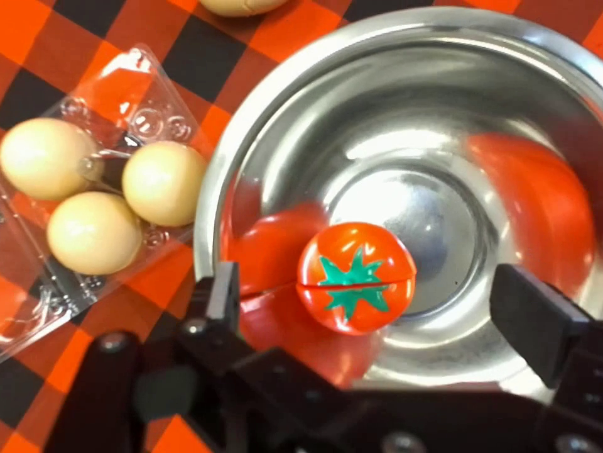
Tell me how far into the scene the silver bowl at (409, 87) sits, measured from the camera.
22.1 centimetres

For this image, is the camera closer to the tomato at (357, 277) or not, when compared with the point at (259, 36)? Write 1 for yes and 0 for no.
1

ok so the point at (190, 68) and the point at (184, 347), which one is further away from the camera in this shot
the point at (190, 68)

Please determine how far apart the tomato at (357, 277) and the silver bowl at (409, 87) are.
9.3 centimetres

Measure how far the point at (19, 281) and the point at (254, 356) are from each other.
23.8 centimetres

